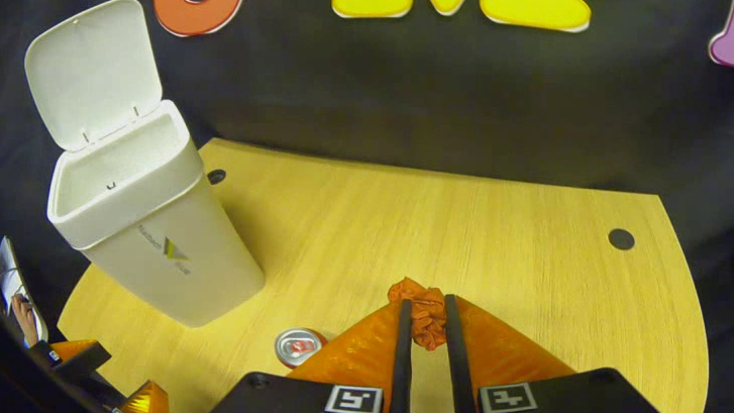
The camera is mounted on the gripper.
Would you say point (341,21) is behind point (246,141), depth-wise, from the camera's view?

nope

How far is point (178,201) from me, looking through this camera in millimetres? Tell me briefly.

301mm or so.

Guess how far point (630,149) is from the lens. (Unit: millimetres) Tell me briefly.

Approximately 407mm.

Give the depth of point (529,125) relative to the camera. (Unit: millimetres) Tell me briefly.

About 443mm from the camera.

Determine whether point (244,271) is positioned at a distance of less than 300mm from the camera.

nope

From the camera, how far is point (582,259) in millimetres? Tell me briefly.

431mm from the camera.

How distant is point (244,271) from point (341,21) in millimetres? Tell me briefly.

Roughly 425mm.

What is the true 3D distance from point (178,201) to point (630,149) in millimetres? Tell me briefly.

Somewhere around 662mm.

